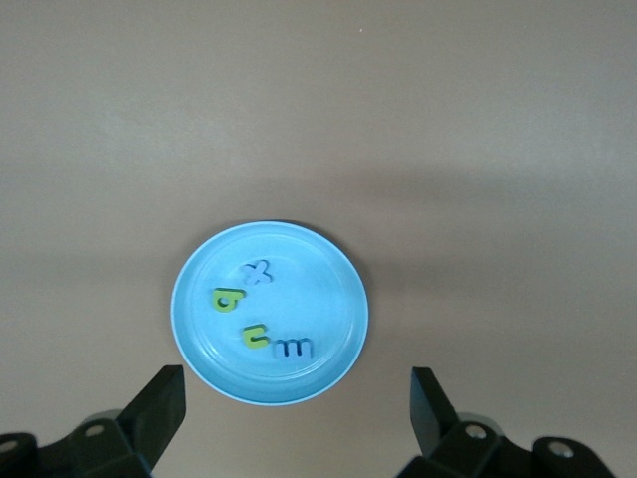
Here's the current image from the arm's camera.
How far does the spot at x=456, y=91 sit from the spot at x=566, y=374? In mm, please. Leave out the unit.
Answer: 344
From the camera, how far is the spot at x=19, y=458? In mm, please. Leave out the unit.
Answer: 94
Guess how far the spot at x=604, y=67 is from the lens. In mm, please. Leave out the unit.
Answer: 375
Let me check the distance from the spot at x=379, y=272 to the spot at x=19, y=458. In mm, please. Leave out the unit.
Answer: 345
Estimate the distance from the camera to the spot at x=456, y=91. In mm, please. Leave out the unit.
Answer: 375
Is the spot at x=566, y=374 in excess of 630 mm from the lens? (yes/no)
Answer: No.
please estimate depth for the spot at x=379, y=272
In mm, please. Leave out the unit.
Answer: 410
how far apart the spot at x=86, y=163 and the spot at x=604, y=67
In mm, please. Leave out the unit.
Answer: 519
